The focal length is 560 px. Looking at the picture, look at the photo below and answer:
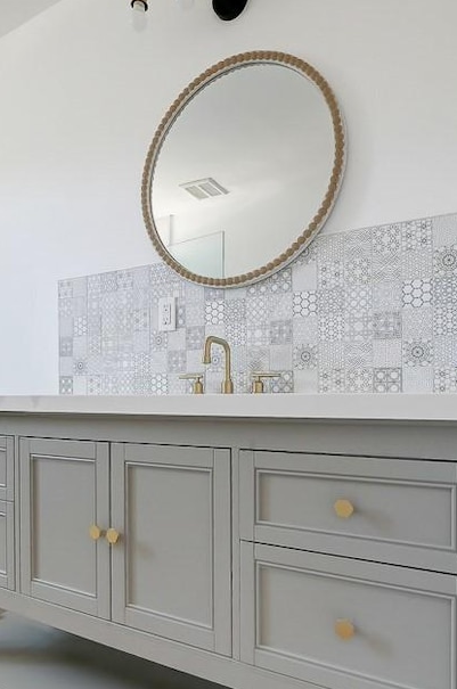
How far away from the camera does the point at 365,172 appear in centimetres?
151

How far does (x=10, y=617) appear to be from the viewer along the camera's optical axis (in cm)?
187

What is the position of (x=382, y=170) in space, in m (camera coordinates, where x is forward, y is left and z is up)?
(1.48, -0.41, 0.46)

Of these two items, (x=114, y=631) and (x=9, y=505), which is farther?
(x=9, y=505)

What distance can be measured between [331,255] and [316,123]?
0.37 m

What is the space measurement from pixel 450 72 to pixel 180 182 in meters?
0.84

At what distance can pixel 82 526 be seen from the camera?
4.09 ft

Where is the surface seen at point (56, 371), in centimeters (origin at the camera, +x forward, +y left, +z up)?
(217, 66, -11)

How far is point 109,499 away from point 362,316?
0.79m

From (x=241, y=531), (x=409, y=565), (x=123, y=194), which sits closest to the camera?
(x=409, y=565)

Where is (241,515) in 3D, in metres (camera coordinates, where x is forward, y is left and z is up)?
(1.00, -0.02, -0.31)

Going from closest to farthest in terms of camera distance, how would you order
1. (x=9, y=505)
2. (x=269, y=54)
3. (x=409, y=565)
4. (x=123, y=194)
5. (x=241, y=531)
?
(x=409, y=565) → (x=241, y=531) → (x=9, y=505) → (x=269, y=54) → (x=123, y=194)

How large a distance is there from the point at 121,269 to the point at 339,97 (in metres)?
0.91

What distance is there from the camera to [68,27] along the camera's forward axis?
88.4 inches

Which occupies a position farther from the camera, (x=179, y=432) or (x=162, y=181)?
(x=162, y=181)

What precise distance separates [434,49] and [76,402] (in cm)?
123

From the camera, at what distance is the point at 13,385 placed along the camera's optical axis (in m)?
2.32

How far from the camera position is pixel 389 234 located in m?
1.45

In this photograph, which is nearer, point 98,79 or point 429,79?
point 429,79

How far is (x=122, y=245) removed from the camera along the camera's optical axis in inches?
79.0

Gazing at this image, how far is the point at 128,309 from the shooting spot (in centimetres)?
196

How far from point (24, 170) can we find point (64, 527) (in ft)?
5.35

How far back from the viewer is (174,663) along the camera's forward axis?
1.06 m
